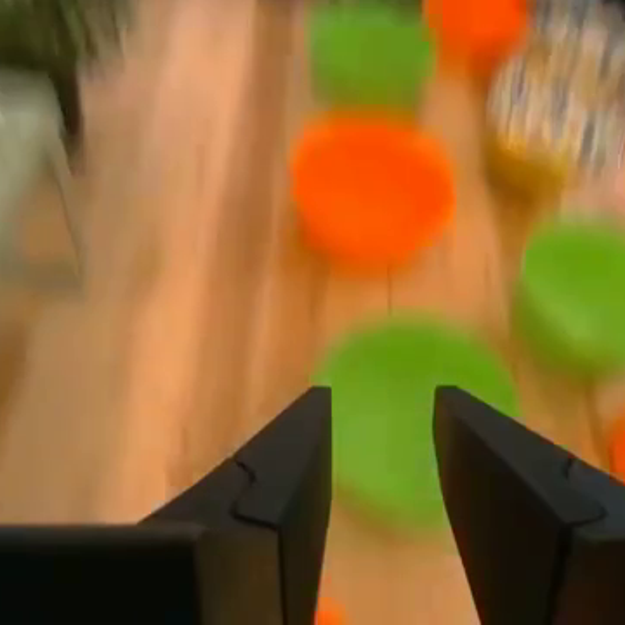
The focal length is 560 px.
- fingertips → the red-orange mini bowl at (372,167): 366 mm.
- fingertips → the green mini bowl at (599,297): 366 mm.
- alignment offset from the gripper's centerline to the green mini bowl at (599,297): Right by 187 mm and down by 74 mm.
